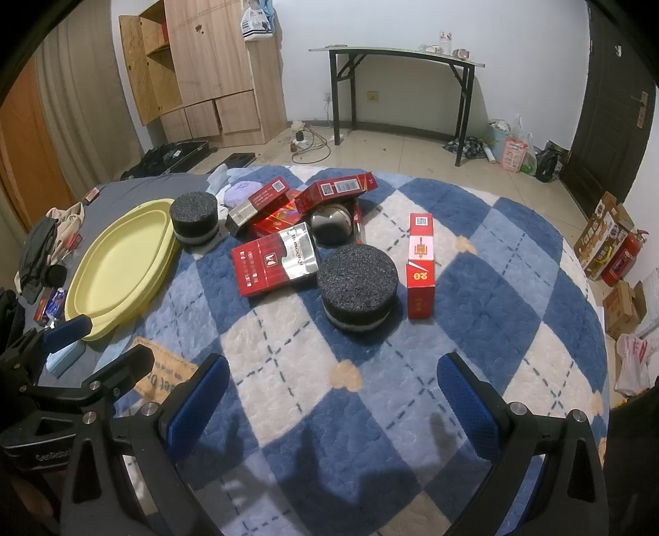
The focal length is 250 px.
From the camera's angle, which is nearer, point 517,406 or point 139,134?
point 517,406

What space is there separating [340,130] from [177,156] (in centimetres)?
132.0

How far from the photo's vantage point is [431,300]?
22.1 cm

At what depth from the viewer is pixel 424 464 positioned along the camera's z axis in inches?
6.59

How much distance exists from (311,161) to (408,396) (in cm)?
159.2

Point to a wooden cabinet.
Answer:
(206, 70)

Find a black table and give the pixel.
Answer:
(412, 54)

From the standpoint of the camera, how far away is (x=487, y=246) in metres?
0.294

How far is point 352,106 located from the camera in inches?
67.17

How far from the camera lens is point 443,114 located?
153.6 centimetres

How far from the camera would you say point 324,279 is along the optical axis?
22.8 cm

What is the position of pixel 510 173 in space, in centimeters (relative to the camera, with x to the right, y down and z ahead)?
(129.1, -80.1, 139.2)

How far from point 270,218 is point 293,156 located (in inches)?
58.78

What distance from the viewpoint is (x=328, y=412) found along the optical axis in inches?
8.08

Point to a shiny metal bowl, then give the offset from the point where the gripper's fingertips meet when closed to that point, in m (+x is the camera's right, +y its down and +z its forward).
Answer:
(332, 224), offset (0.001, -0.107, 0.165)

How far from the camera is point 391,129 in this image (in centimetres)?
178.0

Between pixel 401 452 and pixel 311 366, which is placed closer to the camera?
pixel 401 452

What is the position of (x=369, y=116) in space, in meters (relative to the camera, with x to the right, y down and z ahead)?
(0.314, -1.369, 1.764)

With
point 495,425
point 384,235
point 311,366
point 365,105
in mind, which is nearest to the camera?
point 495,425

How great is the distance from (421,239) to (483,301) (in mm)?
102
